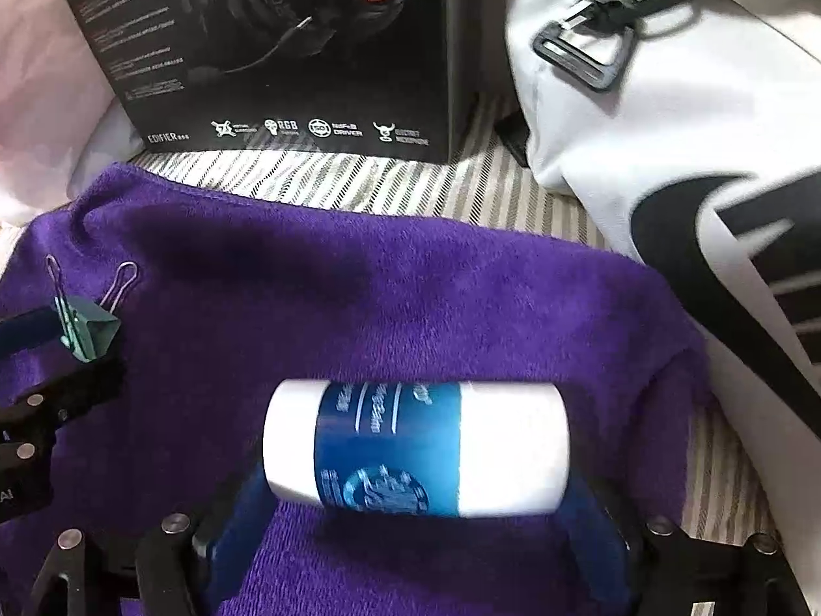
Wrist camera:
Q: To grasp the white-and-blue cylindrical balm tube seen at column 393, row 447, what opening width is needed?
A: around 3.3cm
